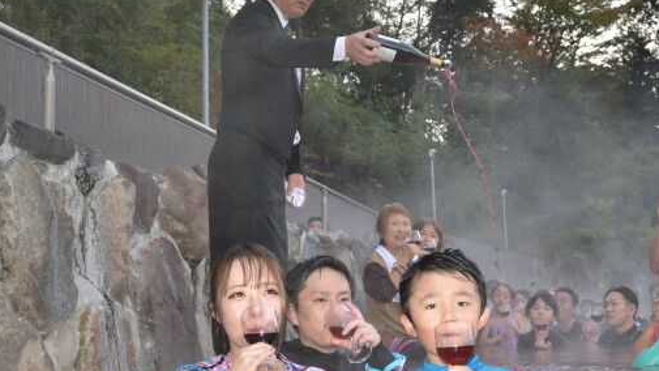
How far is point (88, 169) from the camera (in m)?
6.336
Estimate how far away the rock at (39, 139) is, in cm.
570.3
